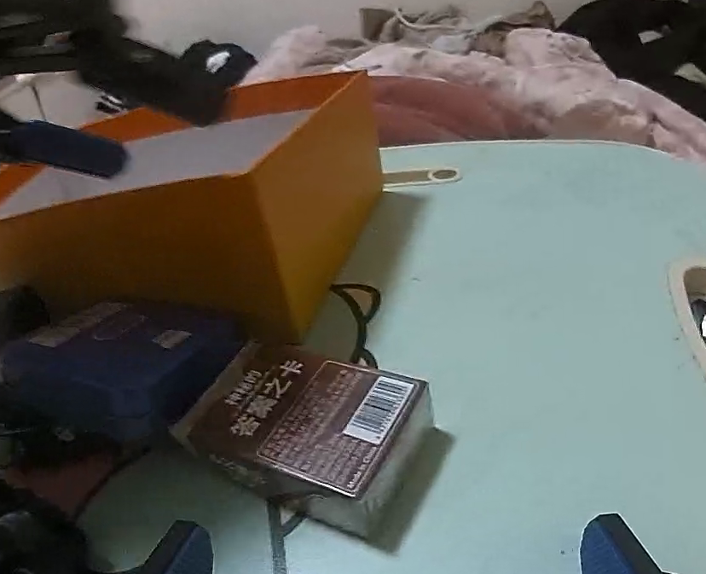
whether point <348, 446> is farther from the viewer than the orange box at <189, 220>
no
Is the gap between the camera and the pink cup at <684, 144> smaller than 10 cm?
The camera can't see the pink cup from here.
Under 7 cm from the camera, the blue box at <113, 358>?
no
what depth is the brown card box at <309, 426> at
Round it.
Depth: 13 cm.
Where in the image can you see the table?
<567, 281>
